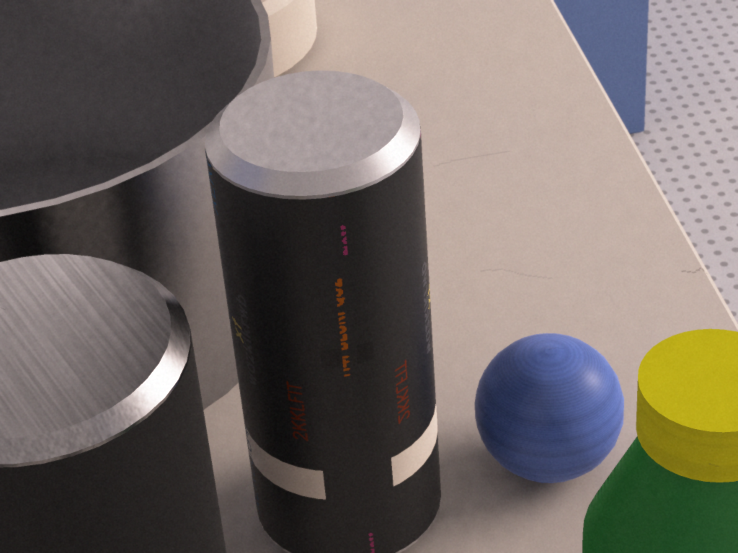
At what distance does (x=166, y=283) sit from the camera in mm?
527

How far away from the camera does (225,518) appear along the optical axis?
0.527 m

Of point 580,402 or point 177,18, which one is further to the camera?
point 177,18

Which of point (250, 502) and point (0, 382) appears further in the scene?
point (250, 502)

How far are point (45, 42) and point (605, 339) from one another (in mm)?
225

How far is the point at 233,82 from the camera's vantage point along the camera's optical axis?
61.5cm

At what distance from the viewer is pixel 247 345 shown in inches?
18.42

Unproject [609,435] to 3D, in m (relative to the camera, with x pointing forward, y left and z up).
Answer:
(0.511, -0.067, -0.044)

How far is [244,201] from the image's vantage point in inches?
17.10

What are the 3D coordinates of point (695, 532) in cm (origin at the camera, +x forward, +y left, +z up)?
(35.3, -6.3, -5.0)

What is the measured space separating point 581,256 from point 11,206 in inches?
8.00

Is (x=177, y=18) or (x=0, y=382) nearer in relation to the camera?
(x=0, y=382)

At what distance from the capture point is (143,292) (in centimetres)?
43.4

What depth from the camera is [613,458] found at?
53.7 centimetres

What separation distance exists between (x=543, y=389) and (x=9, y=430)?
16.5 cm

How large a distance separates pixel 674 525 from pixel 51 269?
171 millimetres

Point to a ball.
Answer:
(549, 407)

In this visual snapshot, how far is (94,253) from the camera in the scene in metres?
0.507
